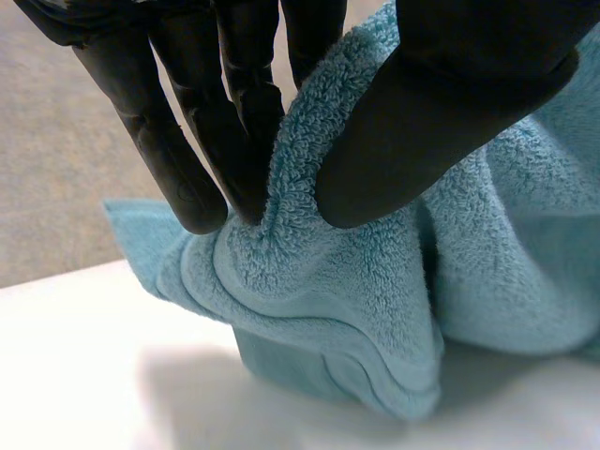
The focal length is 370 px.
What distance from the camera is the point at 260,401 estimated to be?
326 mm

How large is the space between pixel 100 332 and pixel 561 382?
0.496 metres

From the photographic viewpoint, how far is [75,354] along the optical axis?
422 millimetres

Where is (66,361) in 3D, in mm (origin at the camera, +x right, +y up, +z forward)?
(-266, -151, 413)

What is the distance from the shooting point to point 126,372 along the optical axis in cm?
38.3

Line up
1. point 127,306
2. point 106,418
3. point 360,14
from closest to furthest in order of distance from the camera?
point 106,418 < point 127,306 < point 360,14

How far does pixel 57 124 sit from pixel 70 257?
9.06 inches

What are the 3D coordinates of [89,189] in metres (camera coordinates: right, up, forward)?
(-0.372, 0.067, 0.643)

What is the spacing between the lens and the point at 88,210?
649 mm

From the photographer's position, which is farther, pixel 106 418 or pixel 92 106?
pixel 92 106

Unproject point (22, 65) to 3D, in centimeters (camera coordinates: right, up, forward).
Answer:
(-43.8, 25.7, 57.5)

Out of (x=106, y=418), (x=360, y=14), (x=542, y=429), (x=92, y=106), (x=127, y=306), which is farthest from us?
(x=360, y=14)

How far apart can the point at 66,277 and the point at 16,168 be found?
0.196 m

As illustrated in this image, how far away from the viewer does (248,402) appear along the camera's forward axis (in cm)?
32.6

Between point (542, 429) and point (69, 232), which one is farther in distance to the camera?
point (69, 232)

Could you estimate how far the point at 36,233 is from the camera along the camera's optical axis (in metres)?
0.627

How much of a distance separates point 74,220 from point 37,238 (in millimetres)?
66

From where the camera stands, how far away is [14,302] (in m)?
0.559

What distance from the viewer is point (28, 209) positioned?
61.6 cm

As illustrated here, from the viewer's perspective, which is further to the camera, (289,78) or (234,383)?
(289,78)

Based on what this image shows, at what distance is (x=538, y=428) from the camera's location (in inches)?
10.73

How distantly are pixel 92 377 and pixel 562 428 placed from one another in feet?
1.405

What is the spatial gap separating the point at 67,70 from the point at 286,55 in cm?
38.0
